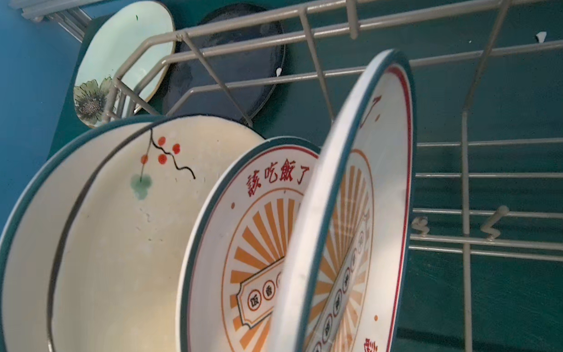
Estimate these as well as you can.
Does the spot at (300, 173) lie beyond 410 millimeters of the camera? No
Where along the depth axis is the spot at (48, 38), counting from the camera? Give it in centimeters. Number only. 53.2
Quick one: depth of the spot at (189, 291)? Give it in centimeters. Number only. 12.1
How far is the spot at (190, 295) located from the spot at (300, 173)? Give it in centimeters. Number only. 9.5
